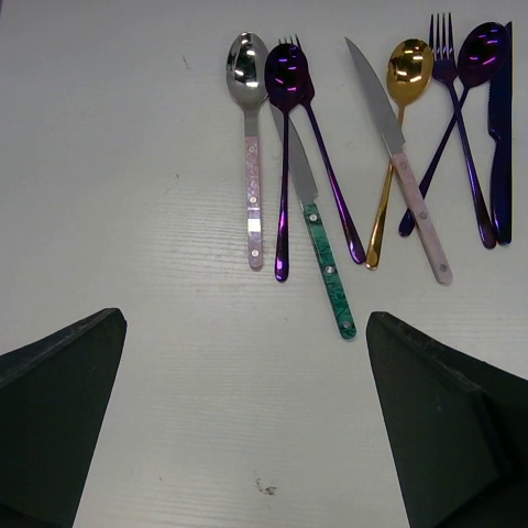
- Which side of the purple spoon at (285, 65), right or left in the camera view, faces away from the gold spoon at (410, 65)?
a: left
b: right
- a
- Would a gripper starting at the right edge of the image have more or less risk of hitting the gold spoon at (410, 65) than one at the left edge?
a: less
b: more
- b
